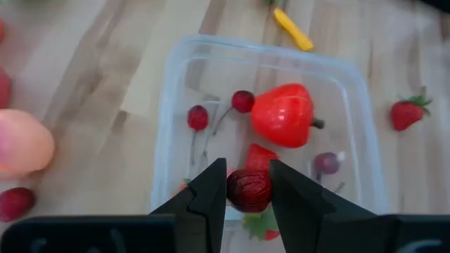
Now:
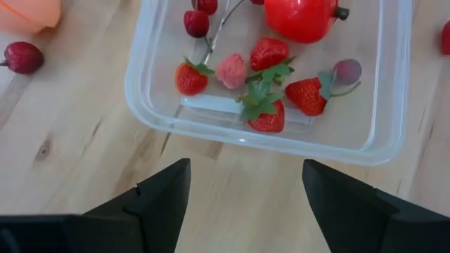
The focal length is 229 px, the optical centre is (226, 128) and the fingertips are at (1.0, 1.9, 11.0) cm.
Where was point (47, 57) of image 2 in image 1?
[39, 195]
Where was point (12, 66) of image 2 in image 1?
[1, 218]
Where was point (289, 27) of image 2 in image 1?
[275, 135]
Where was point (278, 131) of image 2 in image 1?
[274, 238]
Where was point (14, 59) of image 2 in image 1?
[3, 211]
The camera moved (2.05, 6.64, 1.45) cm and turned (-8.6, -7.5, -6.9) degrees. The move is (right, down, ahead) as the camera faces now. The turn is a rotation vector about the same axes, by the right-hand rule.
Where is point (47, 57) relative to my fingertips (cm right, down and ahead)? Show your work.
Same point in image 1: (39, 195)
Lens distortion: small
Corrected for the turn = (39, 195) rotated by (8.6, 7.5, 6.9) degrees = (84, 136)
Parallax in y = 136 - 57 = 79 px
Pixels from centre = 136 - 128 = 8 px
Depth = (focal length * move down - pixels from centre * move ahead) / parallax = (229 * 6.64 - 8 * 1.45) / 79 = (1520.56 - 11.6) / 79 = 1508.96 / 79 = 19.1 cm
Right of the camera: about -15.2 cm
Down from the camera: about -6.1 cm
From the fingertips = (right, down, depth) - fingertips = (-15.2, -6.1, 19.1) - (1.0, 1.9, 11.0) = (-16.2, -8.0, 8.1) cm
Between the fingers? no
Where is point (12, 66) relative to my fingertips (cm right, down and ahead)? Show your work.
Same point in image 1: (1, 218)
Lens distortion: small
Corrected for the turn = (1, 218) rotated by (8.6, 7.5, 6.9) degrees = (54, 151)
Parallax in y = 151 - 66 = 85 px
Pixels from centre = 151 - 128 = 23 px
Depth = (focal length * move down - pixels from centre * move ahead) / parallax = (229 * 6.64 - 23 * 1.45) / 85 = (1520.56 - 33.35) / 85 = 1487.21 / 85 = 17.5 cm
Right of the camera: about -16.7 cm
Down from the camera: about -4.8 cm
From the fingertips = (right, down, depth) - fingertips = (-16.7, -4.8, 17.5) - (1.0, 1.9, 11.0) = (-17.7, -6.7, 6.5) cm
Between the fingers? no
